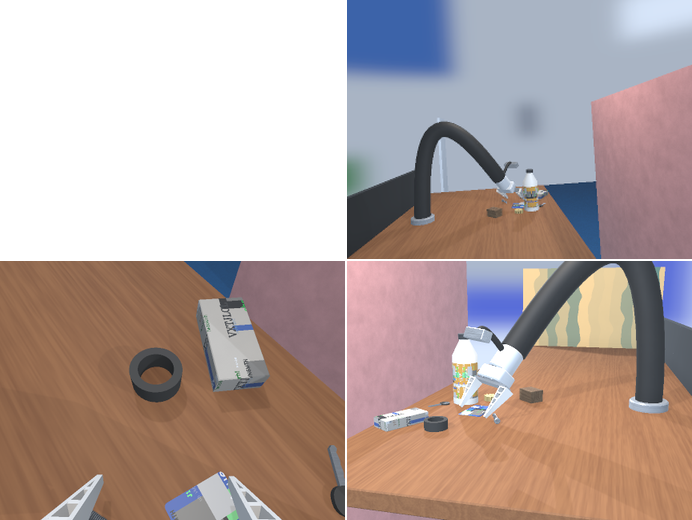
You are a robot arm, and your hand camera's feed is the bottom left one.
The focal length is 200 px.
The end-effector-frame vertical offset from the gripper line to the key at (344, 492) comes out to 1.7 centimeters down.
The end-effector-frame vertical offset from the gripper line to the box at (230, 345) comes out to 9.2 centimeters up.
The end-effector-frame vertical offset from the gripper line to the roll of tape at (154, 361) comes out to 7.7 centimeters up.
